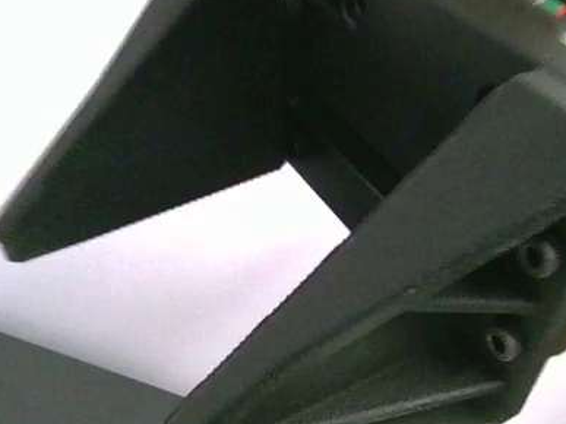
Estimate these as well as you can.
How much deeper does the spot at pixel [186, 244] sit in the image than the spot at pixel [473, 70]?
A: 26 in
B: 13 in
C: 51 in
A
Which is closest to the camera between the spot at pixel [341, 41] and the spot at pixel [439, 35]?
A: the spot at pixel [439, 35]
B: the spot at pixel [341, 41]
A
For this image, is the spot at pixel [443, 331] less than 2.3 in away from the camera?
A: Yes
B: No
B
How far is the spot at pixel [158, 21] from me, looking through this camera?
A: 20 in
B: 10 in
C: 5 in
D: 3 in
C
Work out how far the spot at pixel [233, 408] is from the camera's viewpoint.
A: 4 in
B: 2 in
A
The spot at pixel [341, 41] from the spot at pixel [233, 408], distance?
3 in
